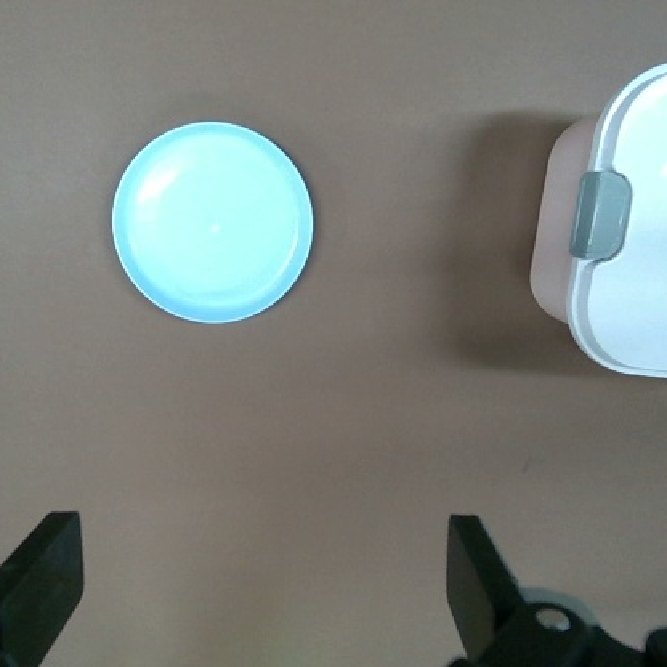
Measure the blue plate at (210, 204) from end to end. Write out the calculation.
True size ≈ 18.6 cm
Endpoints: (212, 122), (212, 323)
Size in pixels = 323 - 122 = 201 px
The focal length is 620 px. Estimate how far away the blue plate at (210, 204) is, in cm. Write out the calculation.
Depth = focal length * true size / size in pixels = 620 * 18.6 / 201 = 57.4 cm
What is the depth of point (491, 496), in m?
0.668
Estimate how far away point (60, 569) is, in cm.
13.8
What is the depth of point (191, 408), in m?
0.627
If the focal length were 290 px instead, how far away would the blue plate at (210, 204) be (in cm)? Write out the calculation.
Depth = focal length * true size / size in pixels = 290 * 18.6 / 201 = 26.8 cm
